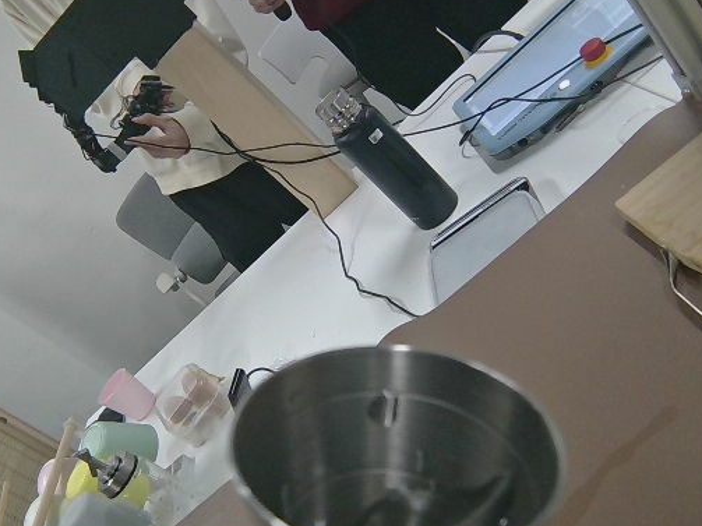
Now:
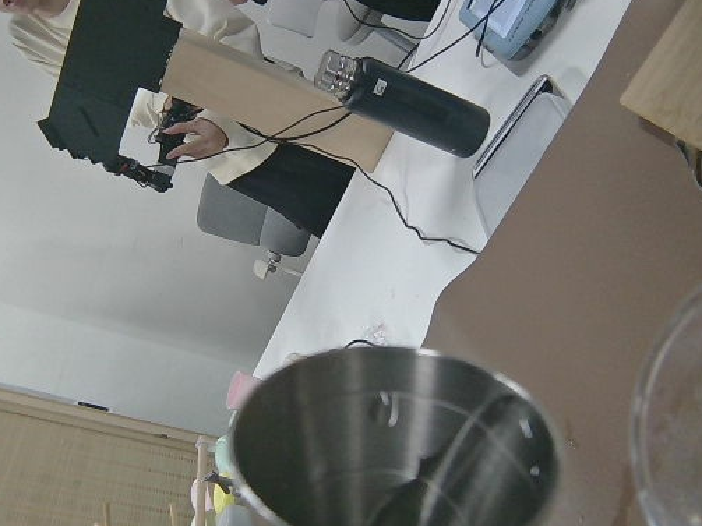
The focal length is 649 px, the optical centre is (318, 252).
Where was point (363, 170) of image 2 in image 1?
[319, 212]
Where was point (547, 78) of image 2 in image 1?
[526, 181]
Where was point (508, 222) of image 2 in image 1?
[474, 285]
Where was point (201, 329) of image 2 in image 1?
[77, 325]
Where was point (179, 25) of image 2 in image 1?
[194, 17]
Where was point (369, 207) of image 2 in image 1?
[311, 249]
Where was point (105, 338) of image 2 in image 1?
out of view
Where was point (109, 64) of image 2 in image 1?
[115, 24]
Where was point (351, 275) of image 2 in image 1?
[272, 307]
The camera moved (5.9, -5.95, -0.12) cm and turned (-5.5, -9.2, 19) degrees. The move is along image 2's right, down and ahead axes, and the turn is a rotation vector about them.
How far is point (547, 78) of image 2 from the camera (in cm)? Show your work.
Match in image 1: (526, 181)
Lens distortion: small
Corrected for the turn = (526, 181) rotated by (5.5, 9.2, -19) degrees = (603, 23)
Parallax in x = 603 − 547 = 56 px
Pixels from centre = 603 − 318 = 285 px
Depth = (focal length × move right − pixels from centre × move ahead) ÷ parallax = (649 × 5.9 − 285 × (-0.12)) ÷ 56 = (3829.1 − (-34.2)) ÷ 56 = 3863.3 ÷ 56 = 69.0 cm
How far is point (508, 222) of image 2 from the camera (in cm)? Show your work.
Match in image 1: (474, 285)
Lens distortion: small
Corrected for the turn = (474, 285) rotated by (5.5, 9.2, -19) degrees = (580, 150)
Parallax in x = 580 − 508 = 72 px
Pixels from centre = 580 − 318 = 262 px
Depth = (focal length × move right − pixels from centre × move ahead) ÷ parallax = (649 × 5.9 − 262 × (-0.12)) ÷ 72 = (3829.1 − (-31.44)) ÷ 72 = 3860.54 ÷ 72 = 53.6 cm
